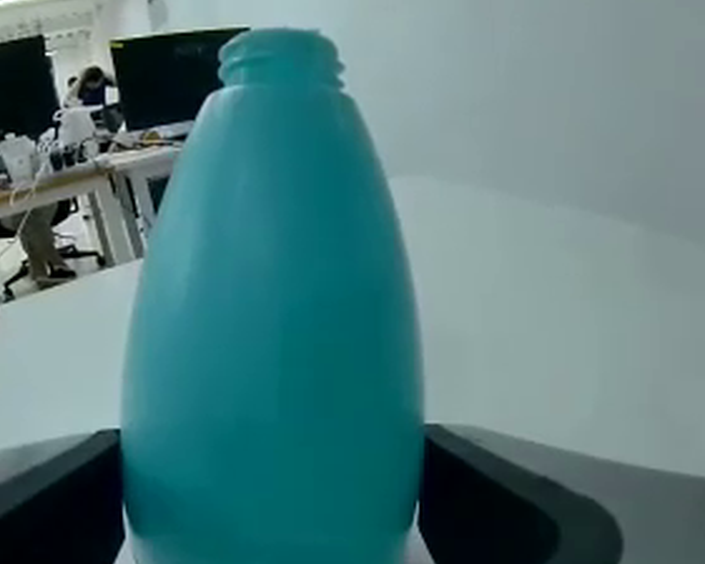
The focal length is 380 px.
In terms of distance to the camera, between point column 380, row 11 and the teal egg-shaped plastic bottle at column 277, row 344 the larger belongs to point column 380, row 11.
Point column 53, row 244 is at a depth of 1.524 m.
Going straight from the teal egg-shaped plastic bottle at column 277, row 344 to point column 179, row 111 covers 1.558 m.
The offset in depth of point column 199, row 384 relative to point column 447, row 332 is -0.194 m.
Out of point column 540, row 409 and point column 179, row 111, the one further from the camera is point column 179, row 111.
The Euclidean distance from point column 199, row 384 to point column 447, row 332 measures 0.213 m.
